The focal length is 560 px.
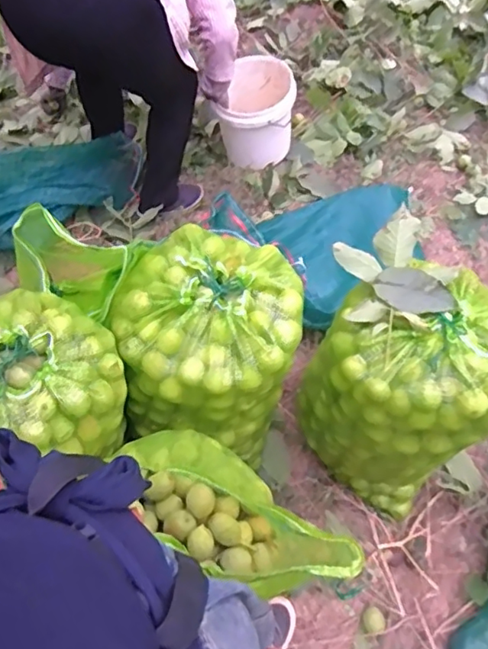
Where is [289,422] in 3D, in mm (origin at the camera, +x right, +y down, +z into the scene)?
(102, 253, 1484)

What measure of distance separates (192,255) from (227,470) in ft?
1.254

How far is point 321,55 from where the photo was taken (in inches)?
87.96

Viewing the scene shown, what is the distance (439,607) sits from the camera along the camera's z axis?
4.454 ft

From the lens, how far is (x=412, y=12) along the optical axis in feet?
8.134

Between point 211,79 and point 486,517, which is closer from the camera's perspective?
point 486,517

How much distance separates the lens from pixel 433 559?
1.399m

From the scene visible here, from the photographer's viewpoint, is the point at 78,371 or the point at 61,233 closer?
the point at 78,371

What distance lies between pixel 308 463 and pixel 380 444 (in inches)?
16.21

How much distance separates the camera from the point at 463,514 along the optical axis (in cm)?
144.4

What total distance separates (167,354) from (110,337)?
10.6 centimetres

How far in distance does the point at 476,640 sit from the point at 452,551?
188mm

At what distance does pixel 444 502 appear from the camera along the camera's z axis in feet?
4.854

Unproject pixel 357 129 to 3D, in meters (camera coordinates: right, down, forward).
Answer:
(0.378, -0.693, 2.056)

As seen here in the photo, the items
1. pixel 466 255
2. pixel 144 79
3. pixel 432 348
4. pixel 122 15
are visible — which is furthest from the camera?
pixel 466 255

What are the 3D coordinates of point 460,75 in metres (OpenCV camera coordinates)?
(0.821, -0.978, 2.327)

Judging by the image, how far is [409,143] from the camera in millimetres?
2090

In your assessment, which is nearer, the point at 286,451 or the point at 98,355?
the point at 98,355

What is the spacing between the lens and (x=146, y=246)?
3.446ft

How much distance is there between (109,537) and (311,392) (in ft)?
2.768

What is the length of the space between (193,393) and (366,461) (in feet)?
1.614

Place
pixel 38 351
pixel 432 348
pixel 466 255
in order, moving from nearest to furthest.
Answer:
pixel 38 351
pixel 432 348
pixel 466 255

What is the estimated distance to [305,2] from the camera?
8.021 ft
